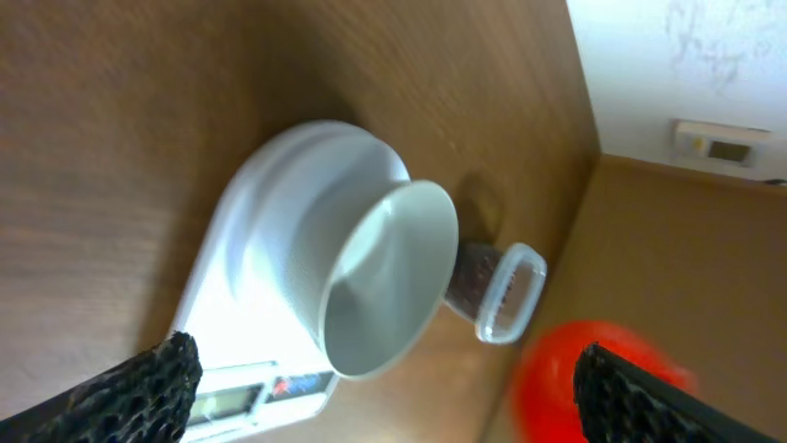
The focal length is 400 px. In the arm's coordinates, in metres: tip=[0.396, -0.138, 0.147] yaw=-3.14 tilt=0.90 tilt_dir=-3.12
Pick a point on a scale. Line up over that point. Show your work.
Scale: at (268, 380)
Going straight down, the gripper lands at: (126, 200)
Gap right in the picture ≈ 0.046 m
Gap up in the picture ≈ -0.140 m
Picture right, in the arm's axes = (cos(yaw), sin(yaw)) = (cos(-3.14), sin(-3.14)) = (-1.000, -0.002)
Picture up, in the arm's axes = (-sin(yaw), cos(yaw)) = (0.002, -1.000)
Move = gap right × picture right + gap up × picture up = 0.046 × (-1.000, -0.002) + (-0.140) × (0.002, -1.000) = (-0.046, 0.140) m
New position = tip + move = (0.396, -0.138) + (-0.046, 0.140) = (0.350, 0.002) m
Length of the move = √((-0.046)² + 0.140²) = 0.147 m
Lined up before moving (within 0.02 m)? 0.147 ≥ 0.02, so no
